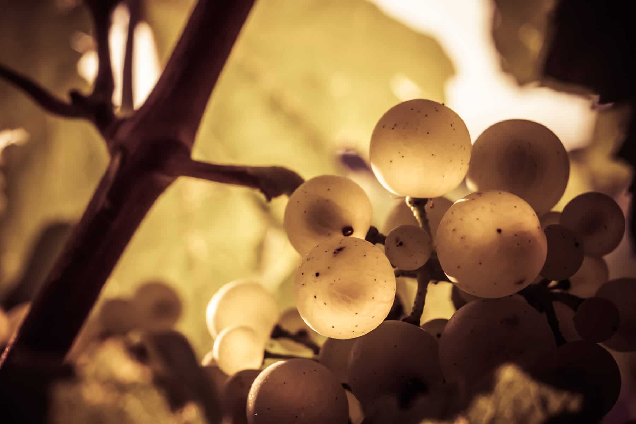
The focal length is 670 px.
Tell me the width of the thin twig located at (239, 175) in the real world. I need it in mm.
3 millimeters
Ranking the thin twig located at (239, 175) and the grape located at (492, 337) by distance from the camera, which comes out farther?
the thin twig
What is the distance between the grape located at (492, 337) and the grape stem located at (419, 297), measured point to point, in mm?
12 millimeters
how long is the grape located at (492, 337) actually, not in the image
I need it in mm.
14 millimeters
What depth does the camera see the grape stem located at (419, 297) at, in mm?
92 millimeters
